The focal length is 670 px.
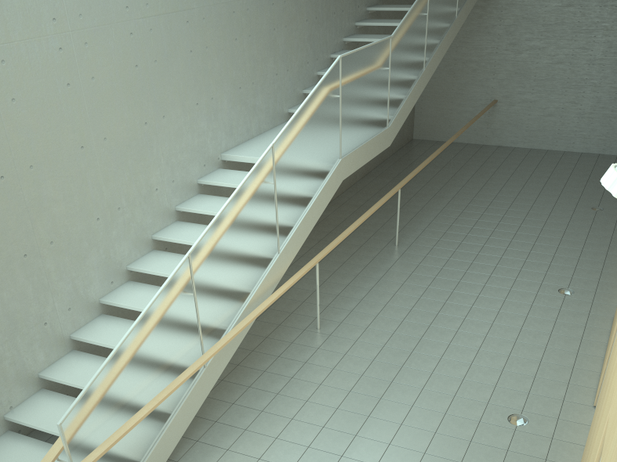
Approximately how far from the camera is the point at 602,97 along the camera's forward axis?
13.7 m

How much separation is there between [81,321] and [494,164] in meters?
9.30

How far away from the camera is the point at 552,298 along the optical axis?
822 centimetres

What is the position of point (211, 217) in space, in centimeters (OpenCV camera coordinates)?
(-119, -14, 849)

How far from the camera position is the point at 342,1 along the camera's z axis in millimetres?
11267

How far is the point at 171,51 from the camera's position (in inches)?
297

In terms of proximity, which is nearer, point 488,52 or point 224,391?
point 224,391

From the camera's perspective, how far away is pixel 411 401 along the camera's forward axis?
626cm

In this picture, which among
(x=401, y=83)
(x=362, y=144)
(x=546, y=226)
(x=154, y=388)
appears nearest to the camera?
(x=154, y=388)

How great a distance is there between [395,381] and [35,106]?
158 inches

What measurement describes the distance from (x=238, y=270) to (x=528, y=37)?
9937 mm

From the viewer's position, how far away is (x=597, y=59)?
44.6ft

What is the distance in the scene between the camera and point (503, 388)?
21.0 ft

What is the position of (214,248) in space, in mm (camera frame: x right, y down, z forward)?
(-781, 154, 5711)

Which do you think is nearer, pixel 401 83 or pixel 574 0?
pixel 401 83

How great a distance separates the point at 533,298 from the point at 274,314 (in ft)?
10.3

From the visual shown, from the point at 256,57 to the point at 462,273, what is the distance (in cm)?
372

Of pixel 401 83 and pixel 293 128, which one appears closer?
pixel 293 128

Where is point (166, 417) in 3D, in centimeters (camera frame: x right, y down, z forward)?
(-117, 149, 526)

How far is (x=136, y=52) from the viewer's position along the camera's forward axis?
23.1ft

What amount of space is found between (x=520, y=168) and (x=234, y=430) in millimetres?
9135

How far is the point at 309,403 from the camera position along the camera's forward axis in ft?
20.6

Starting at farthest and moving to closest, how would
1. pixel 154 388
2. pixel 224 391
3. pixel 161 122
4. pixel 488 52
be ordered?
pixel 488 52 > pixel 161 122 > pixel 224 391 > pixel 154 388
